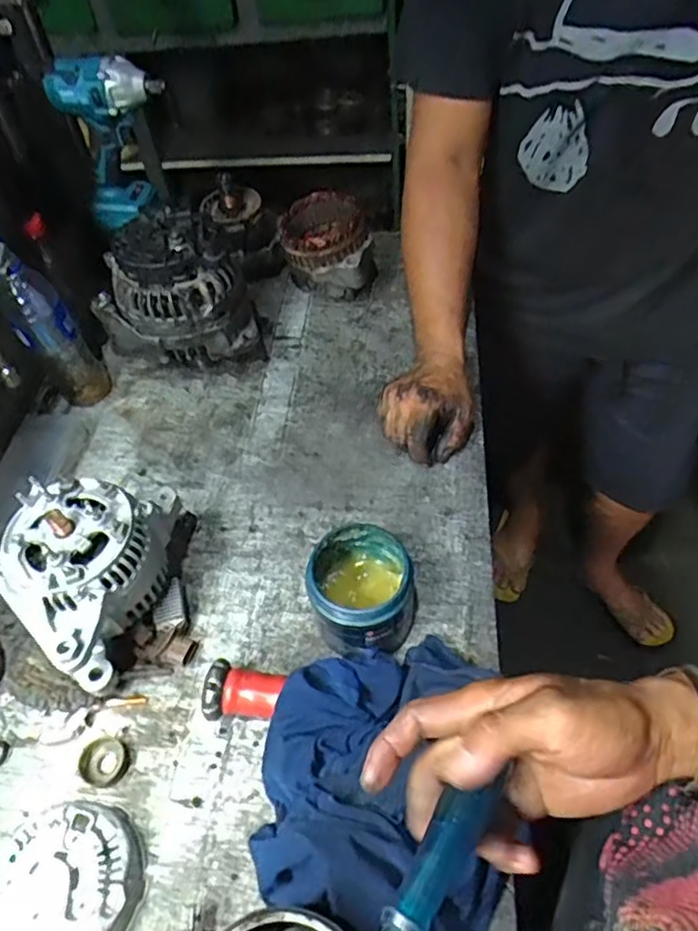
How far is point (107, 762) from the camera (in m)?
0.515
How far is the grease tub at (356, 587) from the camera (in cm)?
55.9
